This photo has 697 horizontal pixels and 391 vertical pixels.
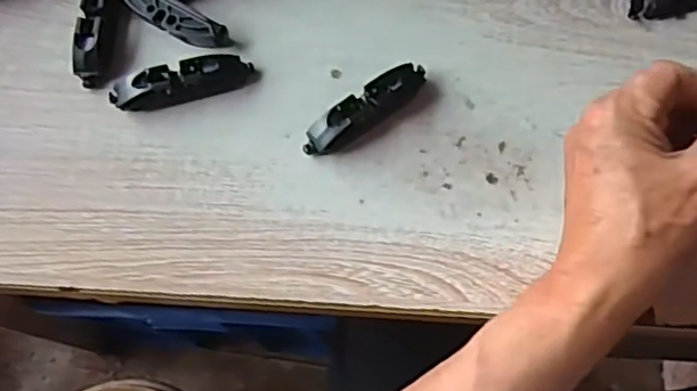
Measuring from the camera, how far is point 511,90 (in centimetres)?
38.8

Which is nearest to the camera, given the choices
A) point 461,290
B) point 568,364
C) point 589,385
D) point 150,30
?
point 568,364

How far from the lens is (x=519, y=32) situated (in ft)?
1.318

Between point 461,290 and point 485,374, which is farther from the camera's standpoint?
point 461,290

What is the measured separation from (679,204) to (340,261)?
0.567 feet

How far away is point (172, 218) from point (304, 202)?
74 millimetres

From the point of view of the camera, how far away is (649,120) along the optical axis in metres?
0.293

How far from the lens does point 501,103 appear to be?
0.387 meters

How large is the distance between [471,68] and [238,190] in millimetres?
156

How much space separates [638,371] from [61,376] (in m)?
0.920

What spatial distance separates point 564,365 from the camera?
0.918 feet

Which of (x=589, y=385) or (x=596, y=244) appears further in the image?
(x=589, y=385)

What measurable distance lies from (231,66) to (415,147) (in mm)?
122

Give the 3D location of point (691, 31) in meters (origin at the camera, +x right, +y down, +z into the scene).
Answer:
(0.213, -0.101, 0.391)

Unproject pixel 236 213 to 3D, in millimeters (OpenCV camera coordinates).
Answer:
(-61, 10, 380)

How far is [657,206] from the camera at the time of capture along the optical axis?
0.910 ft

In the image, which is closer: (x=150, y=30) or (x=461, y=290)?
(x=461, y=290)

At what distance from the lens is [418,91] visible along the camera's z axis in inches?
15.32

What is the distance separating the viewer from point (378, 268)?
362 mm

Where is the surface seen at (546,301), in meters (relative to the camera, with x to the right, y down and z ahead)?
(0.088, 0.046, 0.290)

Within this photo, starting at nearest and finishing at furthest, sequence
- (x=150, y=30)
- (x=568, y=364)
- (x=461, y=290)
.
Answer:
(x=568, y=364), (x=461, y=290), (x=150, y=30)

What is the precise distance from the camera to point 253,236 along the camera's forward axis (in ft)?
1.224

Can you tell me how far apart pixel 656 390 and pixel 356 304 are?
86.7 centimetres
